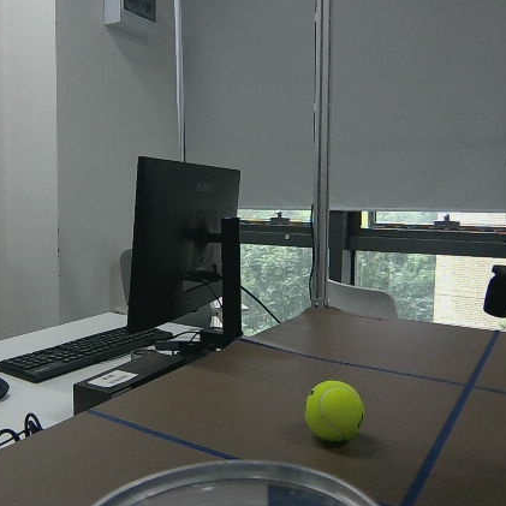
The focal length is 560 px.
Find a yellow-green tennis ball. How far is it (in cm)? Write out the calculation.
Pixel: (334, 411)
Opposite edges: (329, 441), (339, 381)
Span in pixels = √((339 - 329)² + (441 - 381)²) = 61 px
True span ≈ 6.7 cm
Distance = focal length × true span / span in pixels = 560 × 6.7 / 61 = 61.5 cm
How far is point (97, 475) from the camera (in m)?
0.56
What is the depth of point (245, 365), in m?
0.92
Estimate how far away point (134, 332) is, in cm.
99.7
